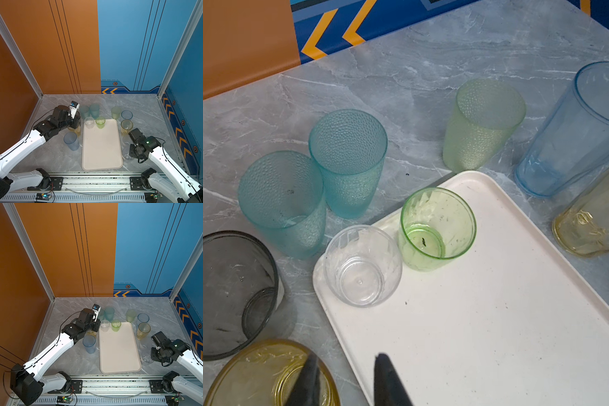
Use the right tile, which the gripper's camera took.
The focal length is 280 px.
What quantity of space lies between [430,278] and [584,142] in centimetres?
20.3

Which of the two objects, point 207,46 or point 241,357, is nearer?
point 241,357

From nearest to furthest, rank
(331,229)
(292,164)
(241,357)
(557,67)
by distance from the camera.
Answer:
1. (241,357)
2. (292,164)
3. (331,229)
4. (557,67)

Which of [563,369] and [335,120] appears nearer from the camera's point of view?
[335,120]

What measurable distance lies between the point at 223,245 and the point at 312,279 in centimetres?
13.8

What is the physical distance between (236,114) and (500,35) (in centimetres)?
49.8

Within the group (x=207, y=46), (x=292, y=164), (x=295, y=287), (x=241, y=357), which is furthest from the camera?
(x=207, y=46)

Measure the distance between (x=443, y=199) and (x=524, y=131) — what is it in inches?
9.26

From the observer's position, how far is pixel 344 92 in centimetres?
46.2

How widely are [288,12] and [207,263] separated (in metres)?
0.406

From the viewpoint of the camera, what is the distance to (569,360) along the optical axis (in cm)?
33.2

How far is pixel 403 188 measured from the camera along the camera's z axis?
1.308 feet

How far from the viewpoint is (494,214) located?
39.9 centimetres

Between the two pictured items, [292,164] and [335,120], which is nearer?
[292,164]

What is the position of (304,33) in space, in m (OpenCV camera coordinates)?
(-0.179, -0.277, 0.468)

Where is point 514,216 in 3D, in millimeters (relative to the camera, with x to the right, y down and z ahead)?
(134, 17, 400)

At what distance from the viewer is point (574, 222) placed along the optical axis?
0.365 meters

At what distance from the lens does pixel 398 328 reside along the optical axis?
1.018 feet

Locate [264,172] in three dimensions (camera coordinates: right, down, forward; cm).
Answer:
(-13.7, -2.8, 24.9)

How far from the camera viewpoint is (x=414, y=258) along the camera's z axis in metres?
0.302

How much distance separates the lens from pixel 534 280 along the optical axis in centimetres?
36.6

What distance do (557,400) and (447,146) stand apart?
0.942 feet

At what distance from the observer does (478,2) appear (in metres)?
0.623
